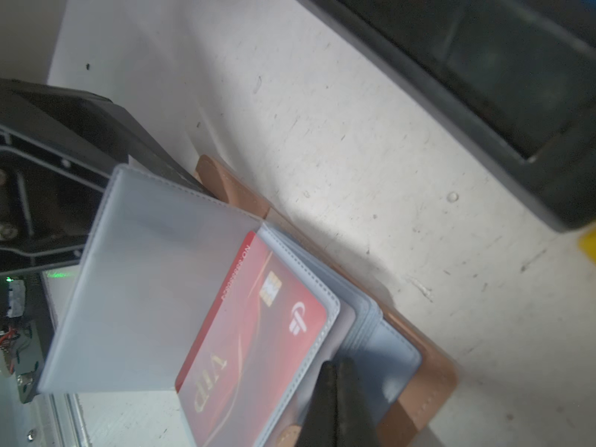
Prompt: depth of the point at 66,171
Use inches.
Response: Estimated at 4.5in.

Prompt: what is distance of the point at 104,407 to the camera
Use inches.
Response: It's about 7.5in away.

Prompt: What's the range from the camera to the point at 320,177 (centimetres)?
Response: It's about 11.0cm away.

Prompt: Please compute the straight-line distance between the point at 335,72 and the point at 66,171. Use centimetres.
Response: It's about 12.1cm.

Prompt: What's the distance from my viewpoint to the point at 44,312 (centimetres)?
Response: Maybe 25.2cm.

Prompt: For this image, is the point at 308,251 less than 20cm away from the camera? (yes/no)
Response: yes

